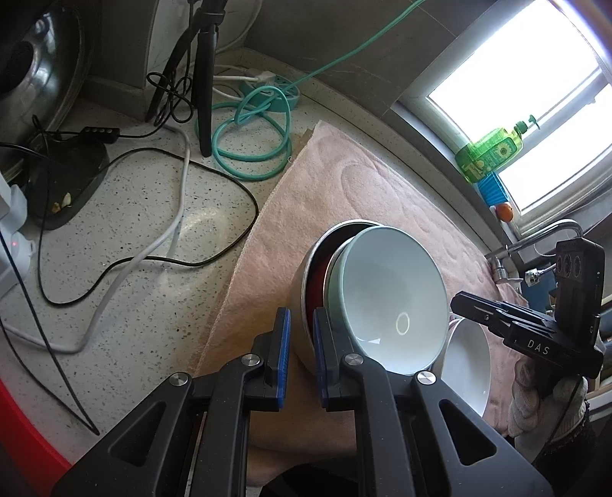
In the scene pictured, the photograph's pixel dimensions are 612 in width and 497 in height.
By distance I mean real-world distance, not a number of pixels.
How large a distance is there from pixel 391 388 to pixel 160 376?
0.637 feet

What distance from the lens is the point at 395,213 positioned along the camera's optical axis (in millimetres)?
335

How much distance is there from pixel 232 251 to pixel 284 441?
0.640 feet

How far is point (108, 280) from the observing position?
0.168 metres

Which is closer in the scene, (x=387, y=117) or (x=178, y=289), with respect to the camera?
(x=178, y=289)

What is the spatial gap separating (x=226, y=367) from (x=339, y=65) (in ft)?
1.741

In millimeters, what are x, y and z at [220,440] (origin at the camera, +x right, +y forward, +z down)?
(-20, 43, 47)

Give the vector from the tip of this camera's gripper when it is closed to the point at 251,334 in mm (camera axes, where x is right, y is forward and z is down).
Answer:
(-42, 55, 32)

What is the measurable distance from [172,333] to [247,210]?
15.7cm

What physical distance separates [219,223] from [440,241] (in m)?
0.368

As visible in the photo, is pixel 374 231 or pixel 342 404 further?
pixel 374 231

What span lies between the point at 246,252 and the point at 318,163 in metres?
0.164

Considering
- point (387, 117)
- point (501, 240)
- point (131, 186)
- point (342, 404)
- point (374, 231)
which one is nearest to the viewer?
point (342, 404)

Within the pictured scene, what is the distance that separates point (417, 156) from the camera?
1.576 feet

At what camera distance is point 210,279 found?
21.8 cm

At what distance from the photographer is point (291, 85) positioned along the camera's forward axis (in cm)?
32.7

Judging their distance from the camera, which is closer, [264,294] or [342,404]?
[342,404]

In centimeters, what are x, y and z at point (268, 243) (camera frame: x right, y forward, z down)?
(-3.1, 22.3, -1.0)

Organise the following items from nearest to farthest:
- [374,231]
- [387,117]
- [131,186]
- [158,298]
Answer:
[374,231] < [158,298] < [131,186] < [387,117]

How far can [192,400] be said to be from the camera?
2.43 inches

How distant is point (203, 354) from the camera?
15.6 cm

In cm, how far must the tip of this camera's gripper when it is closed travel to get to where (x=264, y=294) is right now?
7.9

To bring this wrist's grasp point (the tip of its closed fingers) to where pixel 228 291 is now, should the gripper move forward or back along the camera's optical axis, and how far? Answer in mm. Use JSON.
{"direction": "forward", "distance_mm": 52}

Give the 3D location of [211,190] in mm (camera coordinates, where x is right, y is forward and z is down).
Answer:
(-106, 254, -74)

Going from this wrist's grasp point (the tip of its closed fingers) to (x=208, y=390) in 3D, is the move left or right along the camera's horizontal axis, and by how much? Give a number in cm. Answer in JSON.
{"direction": "left", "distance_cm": 3.2}

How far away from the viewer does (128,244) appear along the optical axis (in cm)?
19.0

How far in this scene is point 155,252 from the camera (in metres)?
0.199
